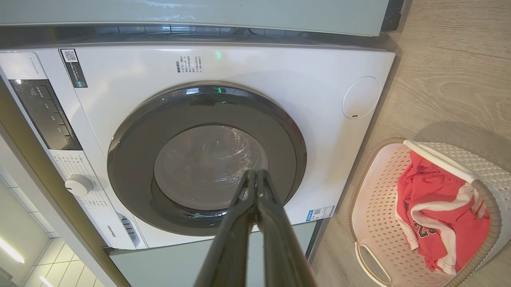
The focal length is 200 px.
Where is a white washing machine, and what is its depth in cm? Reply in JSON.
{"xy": [158, 116], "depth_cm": 39.9}
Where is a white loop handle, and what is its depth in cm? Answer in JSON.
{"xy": [359, 245], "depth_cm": 45.9}
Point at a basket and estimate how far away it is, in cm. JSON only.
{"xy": [377, 228], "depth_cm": 48.0}
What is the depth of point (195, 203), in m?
0.59
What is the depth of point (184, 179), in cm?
55.8
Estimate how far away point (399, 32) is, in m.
0.48
